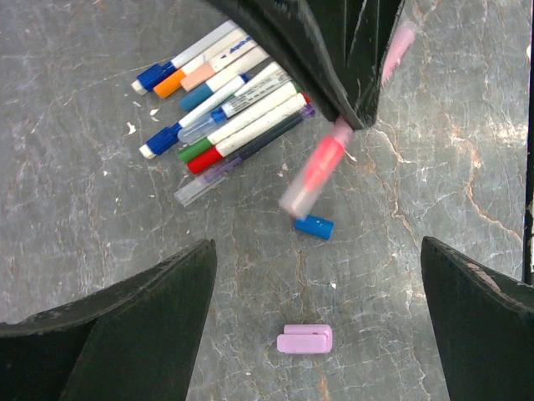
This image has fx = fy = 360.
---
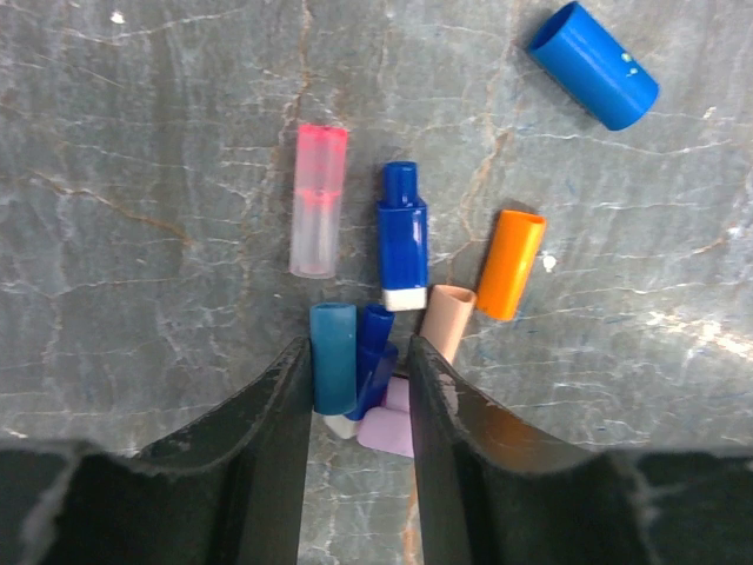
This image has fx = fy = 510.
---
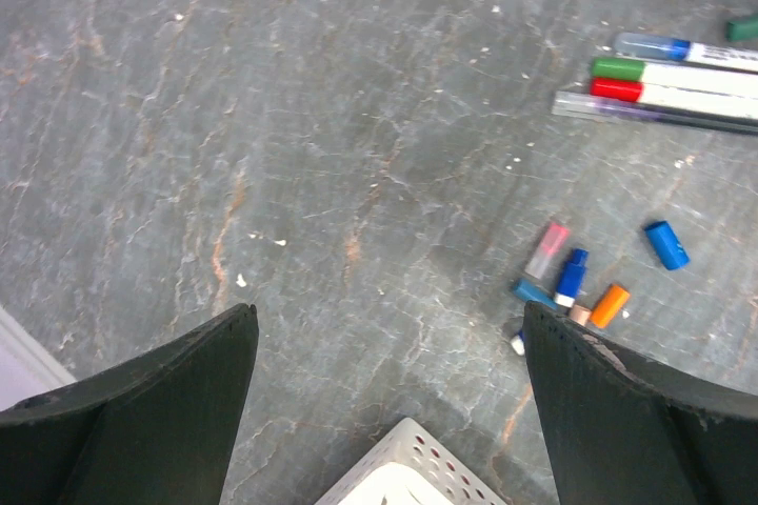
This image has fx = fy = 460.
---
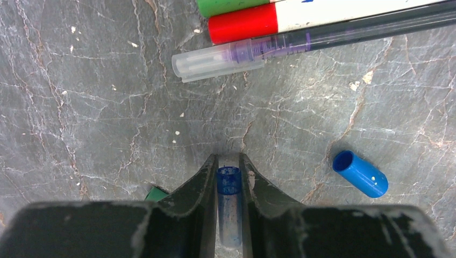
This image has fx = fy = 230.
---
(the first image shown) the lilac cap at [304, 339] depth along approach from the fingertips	19 mm
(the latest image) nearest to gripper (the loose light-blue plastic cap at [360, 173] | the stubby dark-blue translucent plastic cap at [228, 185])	the stubby dark-blue translucent plastic cap
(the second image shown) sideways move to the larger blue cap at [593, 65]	56 mm to the right
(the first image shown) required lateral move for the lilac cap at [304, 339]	left
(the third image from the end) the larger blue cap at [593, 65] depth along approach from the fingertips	34 mm
